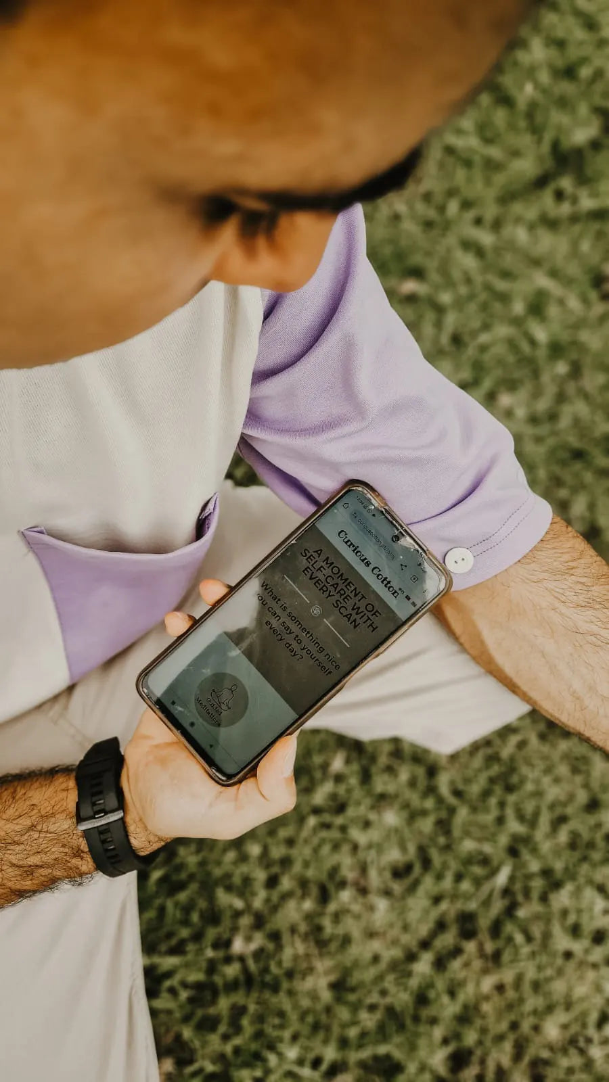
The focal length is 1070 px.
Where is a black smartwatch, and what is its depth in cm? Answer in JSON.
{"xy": [105, 811], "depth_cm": 58.3}
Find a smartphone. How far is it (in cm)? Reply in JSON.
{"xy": [293, 632], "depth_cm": 55.7}
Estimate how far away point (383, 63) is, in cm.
28.8
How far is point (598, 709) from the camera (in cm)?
61.7
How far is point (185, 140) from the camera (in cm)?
29.6
